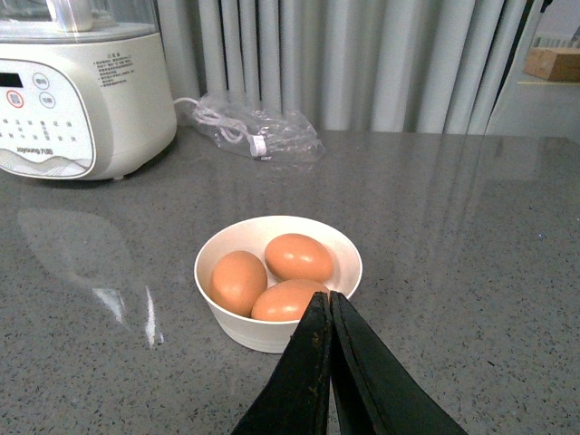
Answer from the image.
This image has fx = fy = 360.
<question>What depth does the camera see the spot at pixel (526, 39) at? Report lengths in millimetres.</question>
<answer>561 mm, roughly.</answer>
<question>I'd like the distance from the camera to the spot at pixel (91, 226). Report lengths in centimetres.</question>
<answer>Depth: 38.2 cm.</answer>
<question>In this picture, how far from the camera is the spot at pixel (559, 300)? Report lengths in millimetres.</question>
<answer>I'd estimate 292 mm.</answer>
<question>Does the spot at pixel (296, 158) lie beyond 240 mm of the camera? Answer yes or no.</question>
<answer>yes</answer>
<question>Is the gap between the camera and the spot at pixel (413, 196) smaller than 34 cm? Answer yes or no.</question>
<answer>no</answer>
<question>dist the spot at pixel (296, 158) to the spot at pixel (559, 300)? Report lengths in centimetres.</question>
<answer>My estimate is 35.7 cm.</answer>
